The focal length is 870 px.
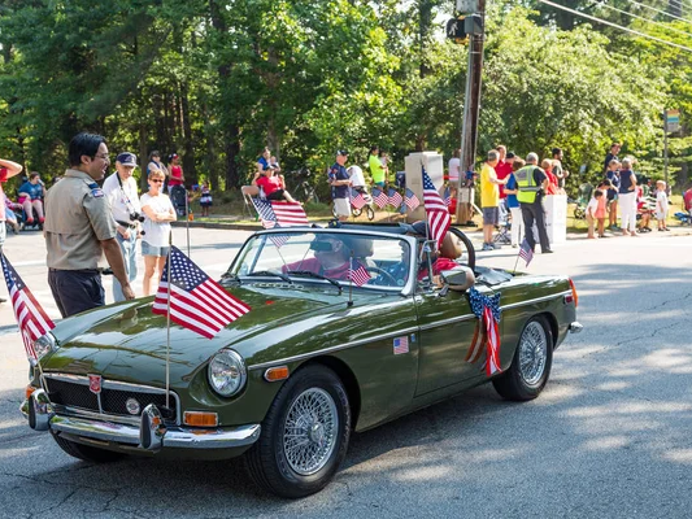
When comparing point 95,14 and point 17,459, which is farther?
point 95,14

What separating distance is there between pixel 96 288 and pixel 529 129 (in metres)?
23.6

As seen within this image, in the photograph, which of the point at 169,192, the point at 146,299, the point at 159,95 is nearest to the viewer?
the point at 146,299

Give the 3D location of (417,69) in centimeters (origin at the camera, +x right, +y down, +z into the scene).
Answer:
(268, -714, 3254)

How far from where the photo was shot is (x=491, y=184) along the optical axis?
17.1 metres

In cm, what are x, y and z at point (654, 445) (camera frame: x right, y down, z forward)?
(198, 119, 556)

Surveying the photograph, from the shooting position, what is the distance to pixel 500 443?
5651 millimetres

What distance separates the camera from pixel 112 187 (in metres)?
9.10

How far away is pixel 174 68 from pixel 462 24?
18149mm

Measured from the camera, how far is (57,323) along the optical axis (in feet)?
17.9

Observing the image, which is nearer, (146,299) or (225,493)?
(225,493)

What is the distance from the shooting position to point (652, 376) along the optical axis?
739 centimetres

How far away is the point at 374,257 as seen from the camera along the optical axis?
19.3 ft

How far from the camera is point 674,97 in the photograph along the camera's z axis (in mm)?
44757

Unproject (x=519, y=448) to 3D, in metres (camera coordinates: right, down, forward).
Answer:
(1.11, 1.21, 5.53)

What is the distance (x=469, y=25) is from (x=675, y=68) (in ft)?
106

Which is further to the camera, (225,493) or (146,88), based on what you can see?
(146,88)

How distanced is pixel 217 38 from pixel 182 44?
20.3 feet

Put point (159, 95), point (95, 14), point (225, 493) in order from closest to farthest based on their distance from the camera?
point (225, 493) < point (95, 14) < point (159, 95)

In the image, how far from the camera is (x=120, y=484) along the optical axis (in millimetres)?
4880

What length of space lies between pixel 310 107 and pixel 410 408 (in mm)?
24355

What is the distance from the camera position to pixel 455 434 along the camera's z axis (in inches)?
231

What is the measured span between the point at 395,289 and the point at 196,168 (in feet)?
125
